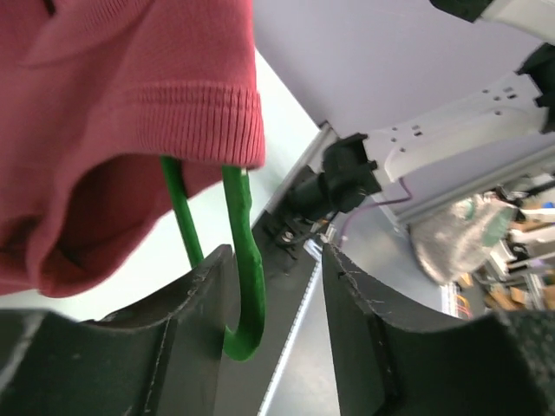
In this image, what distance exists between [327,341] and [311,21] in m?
0.598

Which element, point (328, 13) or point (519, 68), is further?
point (328, 13)

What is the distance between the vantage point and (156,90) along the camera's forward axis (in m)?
0.090

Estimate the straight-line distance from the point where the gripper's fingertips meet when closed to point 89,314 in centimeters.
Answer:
21.3

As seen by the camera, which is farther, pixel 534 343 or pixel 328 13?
pixel 328 13

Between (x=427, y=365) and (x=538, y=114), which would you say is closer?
(x=427, y=365)

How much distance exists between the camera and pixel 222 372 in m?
0.337

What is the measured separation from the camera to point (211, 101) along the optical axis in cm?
8.6

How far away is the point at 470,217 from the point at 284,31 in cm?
58.0

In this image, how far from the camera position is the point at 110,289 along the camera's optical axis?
11.70 inches

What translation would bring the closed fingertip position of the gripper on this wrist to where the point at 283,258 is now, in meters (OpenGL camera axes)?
(0.006, -0.049, -0.322)

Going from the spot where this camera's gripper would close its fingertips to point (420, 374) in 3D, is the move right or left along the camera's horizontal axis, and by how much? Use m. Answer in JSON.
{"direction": "right", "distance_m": 0.023}

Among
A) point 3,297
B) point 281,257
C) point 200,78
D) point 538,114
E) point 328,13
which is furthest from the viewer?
point 328,13

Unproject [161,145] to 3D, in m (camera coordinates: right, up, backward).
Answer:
(-0.032, 0.018, -0.090)

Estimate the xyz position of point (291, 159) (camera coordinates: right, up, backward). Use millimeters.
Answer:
(20, 93, -610)

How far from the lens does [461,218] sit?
77.2 cm

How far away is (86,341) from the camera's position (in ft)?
0.139

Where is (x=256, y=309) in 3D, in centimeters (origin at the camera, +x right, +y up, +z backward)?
(-0.8, -3.3, -11.4)

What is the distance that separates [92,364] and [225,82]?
69mm

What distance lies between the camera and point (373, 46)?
661 mm

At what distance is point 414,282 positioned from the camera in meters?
0.753

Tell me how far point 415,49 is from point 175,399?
71.8 cm

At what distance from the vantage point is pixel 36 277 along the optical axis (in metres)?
0.222

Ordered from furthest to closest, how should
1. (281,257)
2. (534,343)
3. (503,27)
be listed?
1. (503,27)
2. (281,257)
3. (534,343)

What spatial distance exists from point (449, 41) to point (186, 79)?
676 millimetres

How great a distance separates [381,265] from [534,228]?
1.043 m

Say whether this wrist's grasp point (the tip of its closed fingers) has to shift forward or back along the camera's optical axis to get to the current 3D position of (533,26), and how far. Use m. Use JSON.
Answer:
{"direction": "forward", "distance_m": 0.127}
